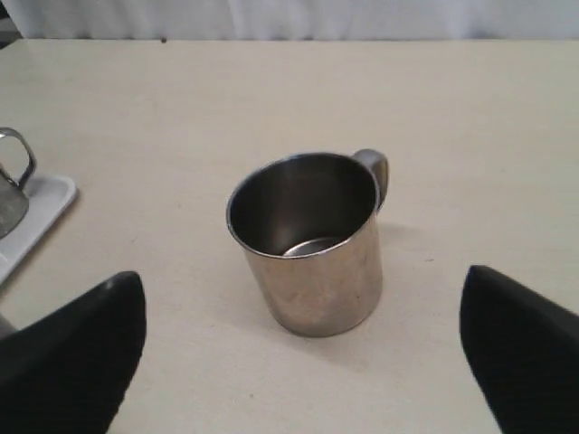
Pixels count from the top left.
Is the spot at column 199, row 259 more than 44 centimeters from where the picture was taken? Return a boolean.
false
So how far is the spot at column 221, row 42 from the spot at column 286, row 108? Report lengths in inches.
9.2 inches
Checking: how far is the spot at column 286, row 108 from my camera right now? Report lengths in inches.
18.6 inches
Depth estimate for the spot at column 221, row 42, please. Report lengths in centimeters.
64.3 centimeters
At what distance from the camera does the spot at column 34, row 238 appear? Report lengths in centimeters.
37.3 centimeters
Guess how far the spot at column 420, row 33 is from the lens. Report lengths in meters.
0.532 meters
